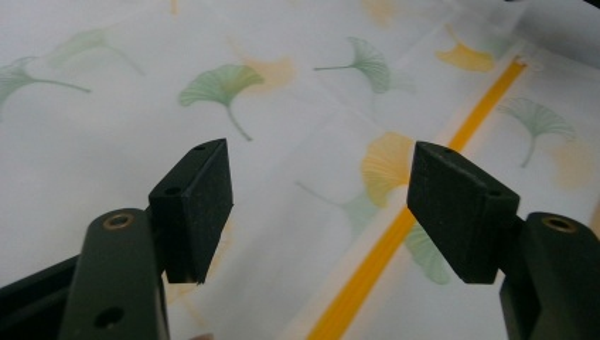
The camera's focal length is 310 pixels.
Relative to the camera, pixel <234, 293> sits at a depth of 5.5 inches.
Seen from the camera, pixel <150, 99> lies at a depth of 7.4 inches.
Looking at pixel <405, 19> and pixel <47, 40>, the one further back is pixel <405, 19>.
